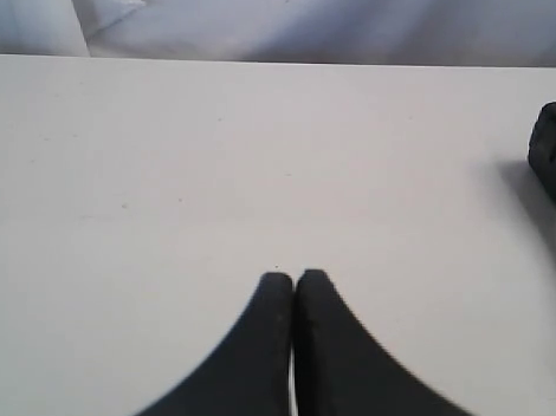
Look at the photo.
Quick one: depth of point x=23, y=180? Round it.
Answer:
The estimated depth of point x=23, y=180 from the camera is 49 centimetres.
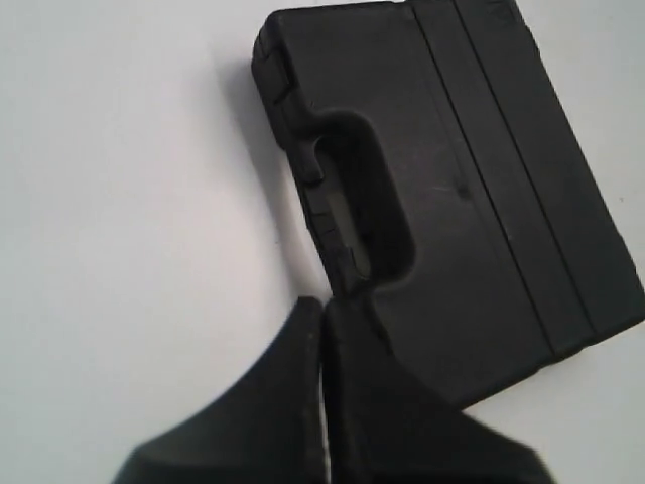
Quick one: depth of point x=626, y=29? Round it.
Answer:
The estimated depth of point x=626, y=29 from the camera is 52 centimetres.
